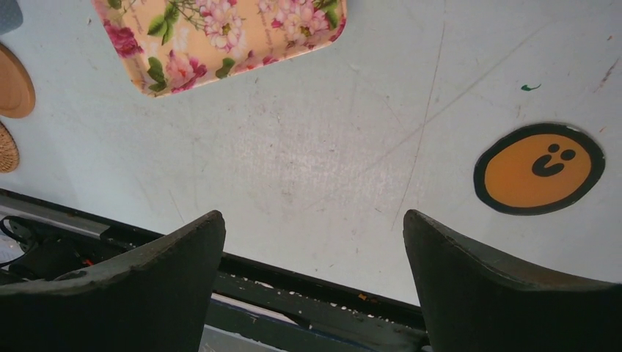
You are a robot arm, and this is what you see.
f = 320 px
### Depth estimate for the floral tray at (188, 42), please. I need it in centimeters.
28.0 cm

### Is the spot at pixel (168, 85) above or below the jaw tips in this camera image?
Above

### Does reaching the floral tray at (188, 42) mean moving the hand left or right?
Left

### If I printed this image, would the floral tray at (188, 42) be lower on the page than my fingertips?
No

